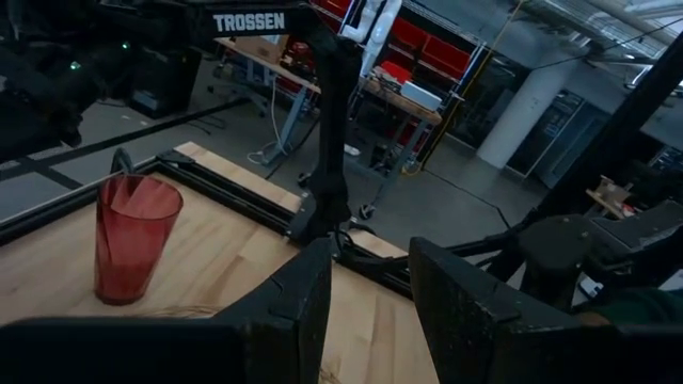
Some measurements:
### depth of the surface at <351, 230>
87.3 cm.

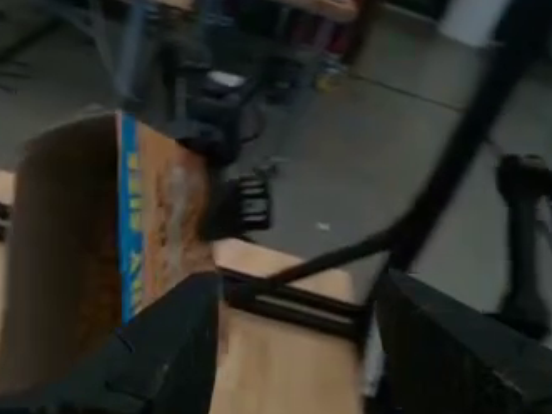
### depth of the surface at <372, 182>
337.5 cm.

